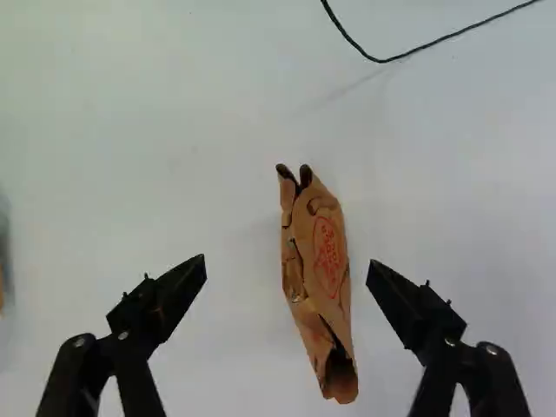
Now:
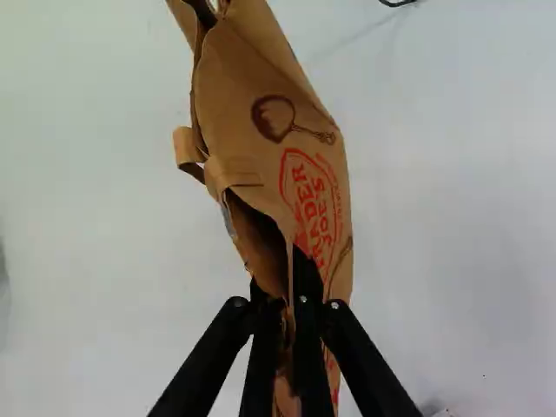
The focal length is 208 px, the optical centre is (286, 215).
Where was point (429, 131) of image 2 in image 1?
[418, 167]
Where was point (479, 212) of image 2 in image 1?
[468, 242]
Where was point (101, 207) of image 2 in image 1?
[113, 230]
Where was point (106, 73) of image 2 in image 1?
[129, 111]
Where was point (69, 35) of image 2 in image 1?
[97, 76]
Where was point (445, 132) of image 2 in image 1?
[432, 168]
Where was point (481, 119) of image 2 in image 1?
[465, 157]
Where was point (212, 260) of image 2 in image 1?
[216, 284]
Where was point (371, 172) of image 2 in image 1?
[366, 203]
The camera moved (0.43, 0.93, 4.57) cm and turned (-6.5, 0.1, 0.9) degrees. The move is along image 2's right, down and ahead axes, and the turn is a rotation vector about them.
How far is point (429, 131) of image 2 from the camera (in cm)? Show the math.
In image 1: (418, 167)
Lens distortion: small
Corrected for the turn = (418, 167) rotated by (6.5, -0.1, -0.9) degrees = (421, 139)
Shift in x = 421 - 429 = -8 px, too small to triangulate
Depth ≈ 60.9 cm
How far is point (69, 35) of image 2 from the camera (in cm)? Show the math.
In image 1: (97, 76)
Lens distortion: too large to triangulate
Depth ≈ 74.9 cm
